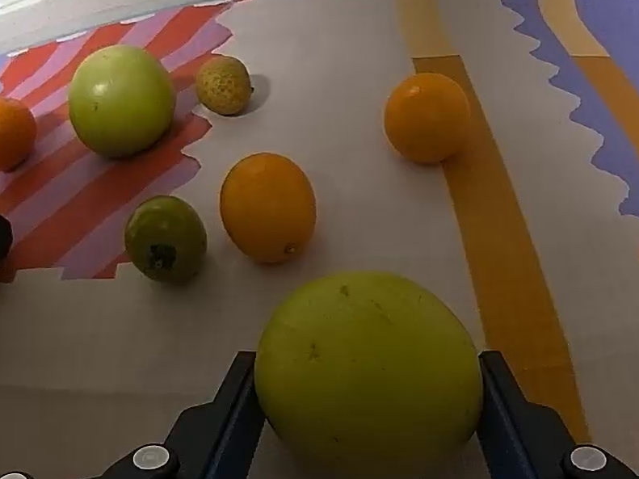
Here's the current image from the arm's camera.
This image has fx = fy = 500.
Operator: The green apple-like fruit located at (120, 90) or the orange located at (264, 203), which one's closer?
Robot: The orange.
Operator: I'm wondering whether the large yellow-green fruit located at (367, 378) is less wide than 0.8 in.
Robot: No.
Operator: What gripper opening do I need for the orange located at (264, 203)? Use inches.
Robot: Around 1.2 in.
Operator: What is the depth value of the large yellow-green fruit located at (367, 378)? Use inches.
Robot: Around 3.5 in.
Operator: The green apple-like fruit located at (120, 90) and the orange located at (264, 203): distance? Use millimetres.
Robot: Around 92 mm.
